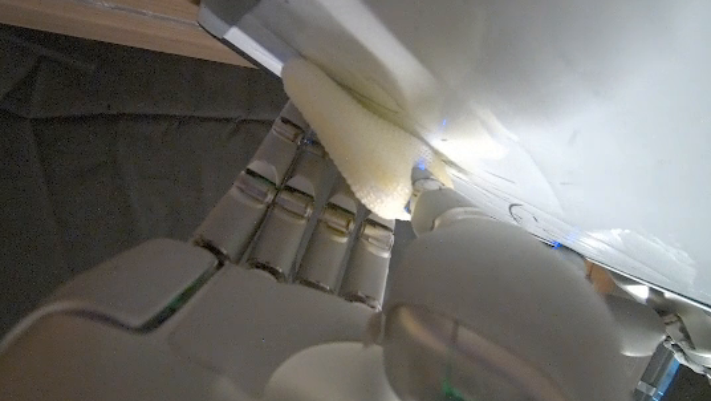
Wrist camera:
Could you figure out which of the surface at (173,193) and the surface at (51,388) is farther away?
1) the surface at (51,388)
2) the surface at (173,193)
2
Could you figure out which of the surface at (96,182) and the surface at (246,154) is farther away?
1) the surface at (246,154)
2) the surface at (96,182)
1
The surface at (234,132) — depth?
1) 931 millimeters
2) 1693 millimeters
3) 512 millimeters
3
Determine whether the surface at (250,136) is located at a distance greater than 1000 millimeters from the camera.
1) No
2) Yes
1
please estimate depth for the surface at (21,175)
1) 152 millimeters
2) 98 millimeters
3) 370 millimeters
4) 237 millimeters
3
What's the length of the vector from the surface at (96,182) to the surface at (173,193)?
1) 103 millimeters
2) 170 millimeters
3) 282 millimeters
1
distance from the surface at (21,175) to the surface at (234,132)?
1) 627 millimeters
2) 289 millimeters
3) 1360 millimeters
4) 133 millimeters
2
